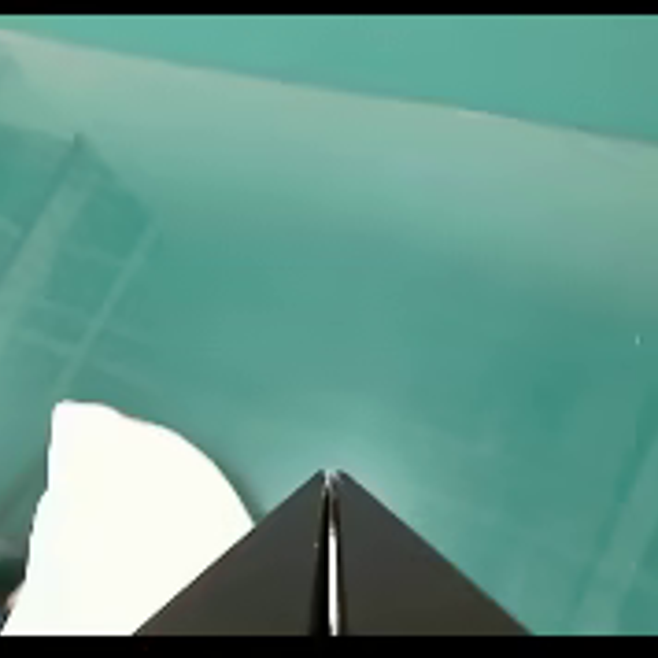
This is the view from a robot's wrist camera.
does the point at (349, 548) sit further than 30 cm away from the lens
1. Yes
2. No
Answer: 2
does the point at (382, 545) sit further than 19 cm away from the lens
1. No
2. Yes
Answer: 1
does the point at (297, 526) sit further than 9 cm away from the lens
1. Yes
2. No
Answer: 1
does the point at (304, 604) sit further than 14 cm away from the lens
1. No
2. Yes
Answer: 1
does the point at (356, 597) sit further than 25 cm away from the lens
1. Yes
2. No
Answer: 2
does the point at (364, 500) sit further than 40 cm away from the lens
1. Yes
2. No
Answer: 2
